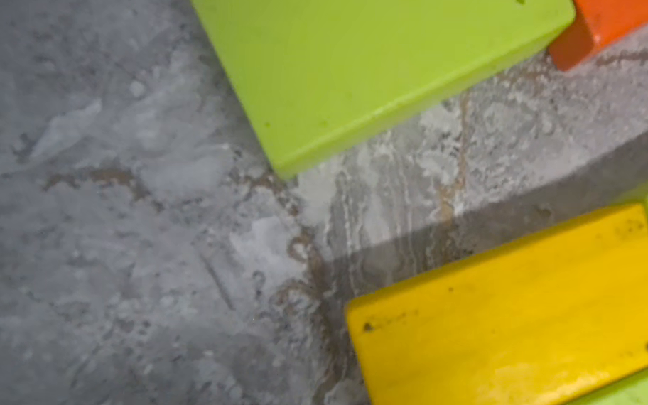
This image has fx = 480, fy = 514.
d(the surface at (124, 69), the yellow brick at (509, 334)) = 3.0 inches
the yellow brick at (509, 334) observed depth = 2.8 inches
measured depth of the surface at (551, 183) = 3.4 inches
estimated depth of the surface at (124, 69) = 3.6 inches
